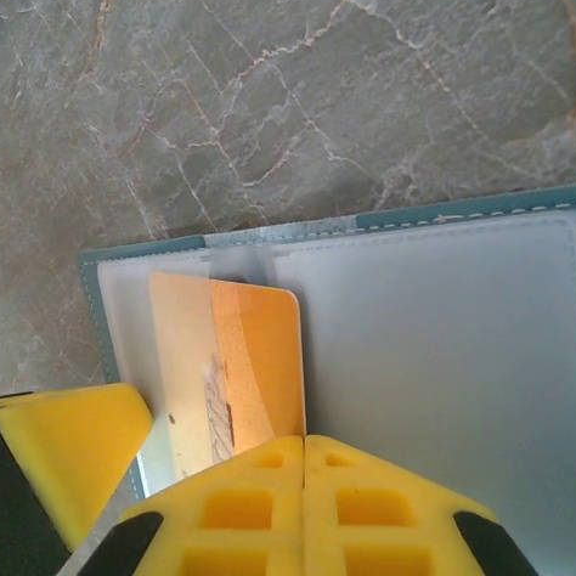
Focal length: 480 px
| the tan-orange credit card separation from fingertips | 3 cm |
